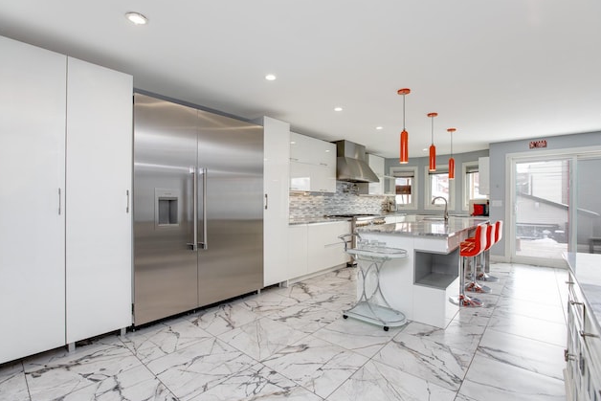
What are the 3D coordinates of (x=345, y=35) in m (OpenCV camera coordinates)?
(0.33, -1.21, 2.13)

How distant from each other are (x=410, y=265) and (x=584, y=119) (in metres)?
3.66

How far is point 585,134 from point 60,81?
23.7 feet

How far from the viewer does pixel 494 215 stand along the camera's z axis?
574 cm

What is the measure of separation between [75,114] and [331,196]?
4.47 metres

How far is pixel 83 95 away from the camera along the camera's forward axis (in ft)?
7.63

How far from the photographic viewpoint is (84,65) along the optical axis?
2.33m

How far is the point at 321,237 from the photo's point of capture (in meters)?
4.68

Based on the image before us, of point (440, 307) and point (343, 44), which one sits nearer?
point (343, 44)

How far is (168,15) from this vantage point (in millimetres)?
1916

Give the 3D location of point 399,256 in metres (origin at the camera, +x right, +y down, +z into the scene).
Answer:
(0.91, 0.51, 2.65)

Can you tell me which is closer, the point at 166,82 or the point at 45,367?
the point at 45,367

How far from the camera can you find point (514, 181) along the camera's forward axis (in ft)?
18.3

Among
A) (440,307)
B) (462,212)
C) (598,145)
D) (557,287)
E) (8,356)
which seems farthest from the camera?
(462,212)

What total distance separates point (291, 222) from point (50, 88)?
2.94 meters

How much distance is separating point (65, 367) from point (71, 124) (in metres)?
1.81

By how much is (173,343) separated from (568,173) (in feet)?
21.6

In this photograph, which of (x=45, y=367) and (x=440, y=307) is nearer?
(x=45, y=367)

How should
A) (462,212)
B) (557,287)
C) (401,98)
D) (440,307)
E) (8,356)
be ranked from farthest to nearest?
(462,212)
(557,287)
(401,98)
(440,307)
(8,356)

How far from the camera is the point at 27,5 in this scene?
1.81 m

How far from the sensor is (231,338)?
2.53 meters

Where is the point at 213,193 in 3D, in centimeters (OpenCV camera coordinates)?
(-94, -7, 314)

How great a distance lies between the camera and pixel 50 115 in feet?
7.10
